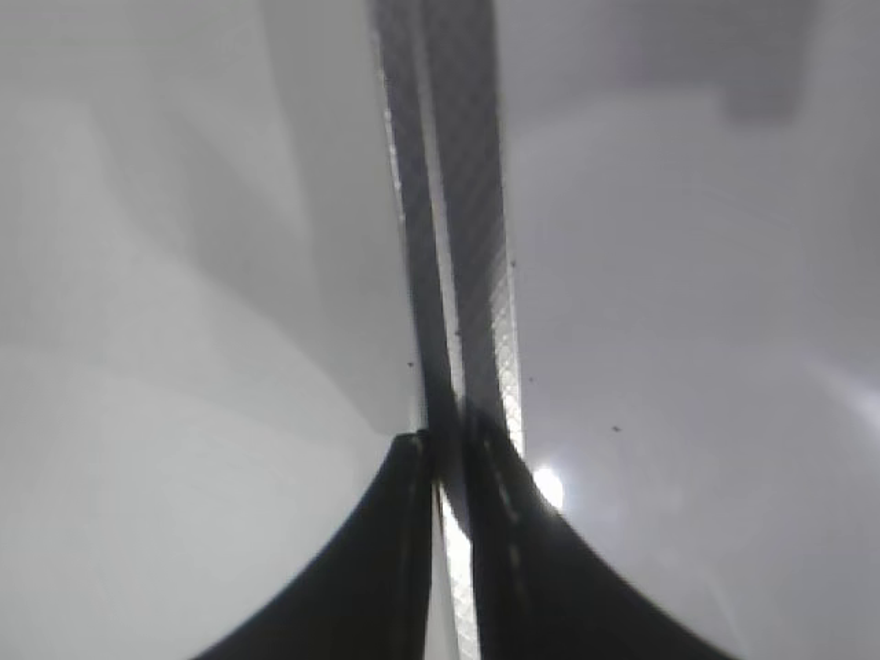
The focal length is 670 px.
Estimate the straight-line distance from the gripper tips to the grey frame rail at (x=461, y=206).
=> Close to 2.1 in.
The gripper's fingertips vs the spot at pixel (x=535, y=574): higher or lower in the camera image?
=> In the camera image, the gripper's fingertips appear higher than the spot at pixel (x=535, y=574).
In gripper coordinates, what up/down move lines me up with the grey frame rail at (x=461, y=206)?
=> Move 2.0 in up.
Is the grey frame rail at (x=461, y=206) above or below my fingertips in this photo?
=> The grey frame rail at (x=461, y=206) appears above the fingertips in the photo.
